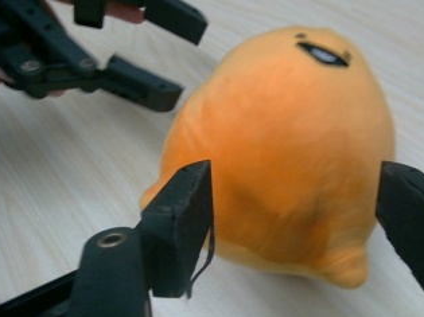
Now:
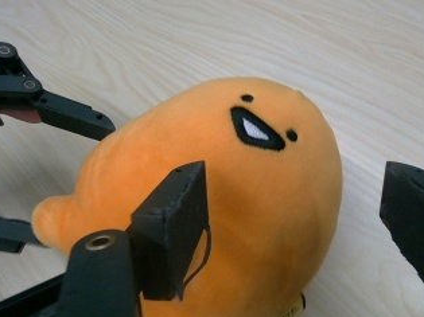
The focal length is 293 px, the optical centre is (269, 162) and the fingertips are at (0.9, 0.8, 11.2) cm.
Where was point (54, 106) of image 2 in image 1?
[127, 74]
